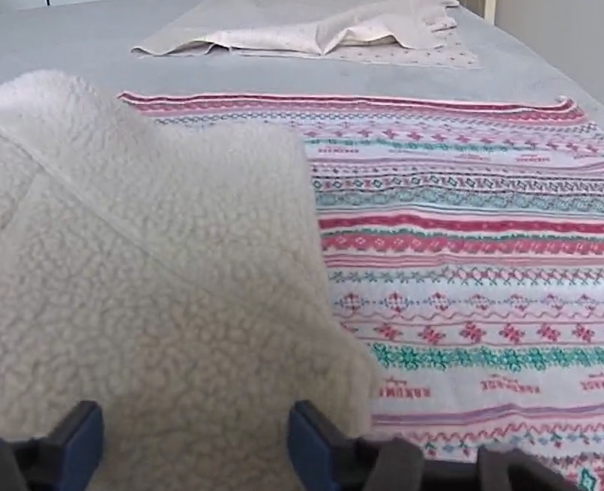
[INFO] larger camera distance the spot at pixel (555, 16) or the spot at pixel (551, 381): The spot at pixel (555, 16).
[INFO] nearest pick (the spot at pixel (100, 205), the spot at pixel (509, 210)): The spot at pixel (100, 205).
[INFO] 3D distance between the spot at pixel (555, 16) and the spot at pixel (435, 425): 184.6 cm.
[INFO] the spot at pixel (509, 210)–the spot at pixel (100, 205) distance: 35.7 cm.
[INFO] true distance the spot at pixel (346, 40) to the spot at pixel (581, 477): 76.7 cm.
